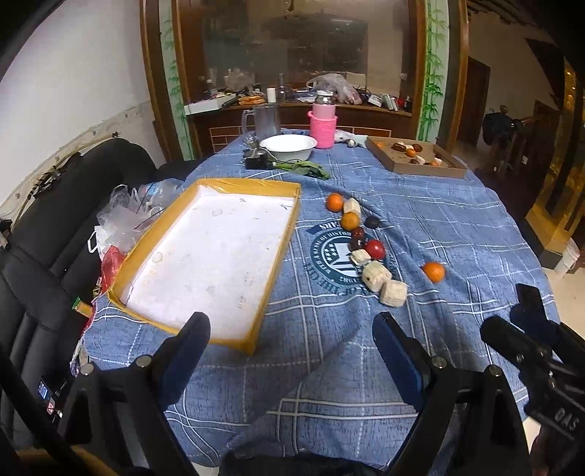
Determine whether the surface at column 341, row 418 is located at a distance greater than 30 centimeters from the camera. -> No
Compared with the surface at column 223, row 385, is the surface at column 450, row 197 closer to the camera? -> No
Tell me the distance between the camera and the surface at column 198, row 203. Use cm. No need to be exact. -> 44 centimeters
Work out how far the surface at column 470, row 311 is from the camera's viewpoint. Use cm. No need to be exact. -> 25 centimeters
Report the depth value at the surface at column 450, row 222. Use cm. No need to be exact. -> 39 centimeters
How far into the scene is the surface at column 368, row 206, counting from the camera (cm)? No need to be exact. -> 39 centimeters
Let me check the distance from the surface at column 198, row 203 to the surface at column 341, row 418. Use cm. No need to be exact. -> 45 centimeters
